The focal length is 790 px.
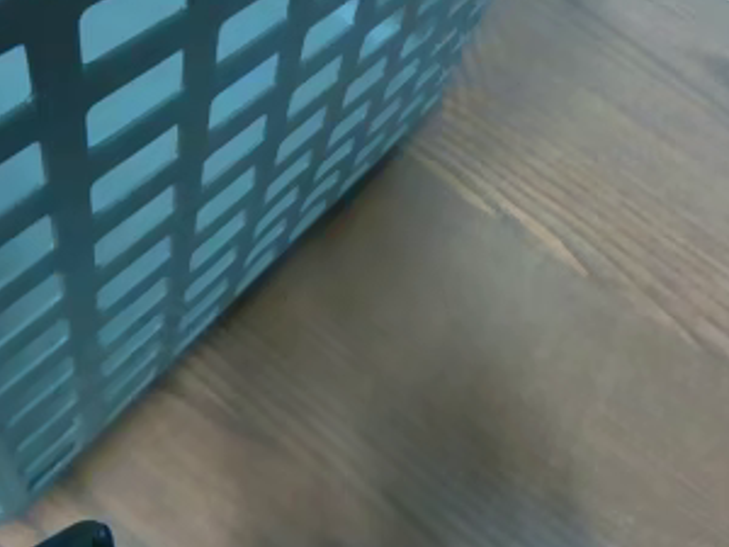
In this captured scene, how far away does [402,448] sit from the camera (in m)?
0.354

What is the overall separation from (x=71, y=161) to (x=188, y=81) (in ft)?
0.111

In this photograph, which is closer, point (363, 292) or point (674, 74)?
point (363, 292)

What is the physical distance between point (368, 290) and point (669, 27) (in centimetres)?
33.7

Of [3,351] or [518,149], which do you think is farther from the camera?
[518,149]

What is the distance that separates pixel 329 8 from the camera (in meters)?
0.217

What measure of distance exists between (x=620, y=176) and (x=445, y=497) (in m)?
0.236

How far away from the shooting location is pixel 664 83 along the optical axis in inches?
20.78

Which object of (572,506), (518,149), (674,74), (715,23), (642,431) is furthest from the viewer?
(715,23)

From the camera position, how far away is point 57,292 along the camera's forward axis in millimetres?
207

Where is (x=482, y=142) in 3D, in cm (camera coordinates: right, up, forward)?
(7.1, 7.8, 46.4)

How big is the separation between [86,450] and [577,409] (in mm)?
222

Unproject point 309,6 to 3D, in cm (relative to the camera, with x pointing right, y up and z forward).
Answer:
(-1.4, 6.9, 20.7)

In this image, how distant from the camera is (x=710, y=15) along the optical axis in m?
0.582

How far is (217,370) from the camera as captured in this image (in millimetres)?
358

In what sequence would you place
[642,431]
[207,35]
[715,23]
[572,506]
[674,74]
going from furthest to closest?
1. [715,23]
2. [674,74]
3. [642,431]
4. [572,506]
5. [207,35]

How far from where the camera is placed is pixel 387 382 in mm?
370

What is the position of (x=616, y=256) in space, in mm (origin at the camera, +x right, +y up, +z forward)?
(144, 10, 438)

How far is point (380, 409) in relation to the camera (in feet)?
1.187

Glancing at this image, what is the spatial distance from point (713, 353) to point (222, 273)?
26.9 cm

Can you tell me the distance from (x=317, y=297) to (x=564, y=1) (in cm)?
31.3

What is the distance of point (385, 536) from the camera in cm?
33.2
